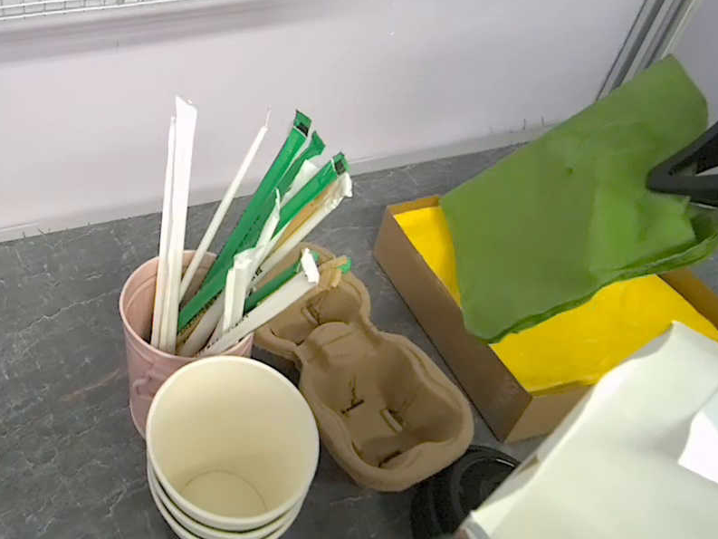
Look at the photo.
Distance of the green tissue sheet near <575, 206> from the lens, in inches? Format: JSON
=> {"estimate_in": 19.4}
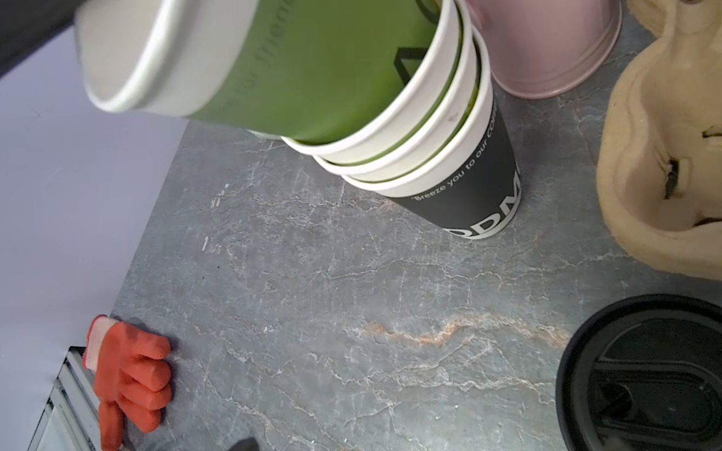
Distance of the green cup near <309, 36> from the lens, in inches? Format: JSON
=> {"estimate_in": 4.0}
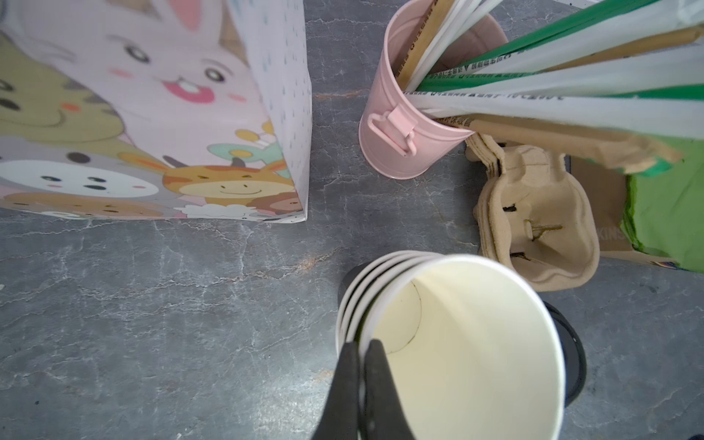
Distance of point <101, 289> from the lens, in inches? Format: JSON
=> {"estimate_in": 8.6}
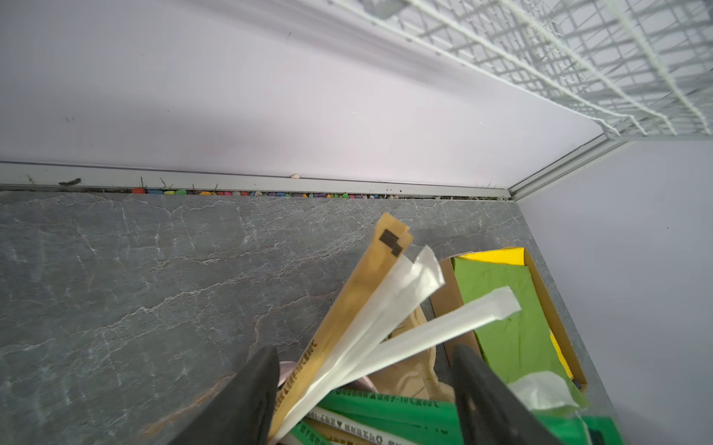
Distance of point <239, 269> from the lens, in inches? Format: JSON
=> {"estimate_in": 10.4}
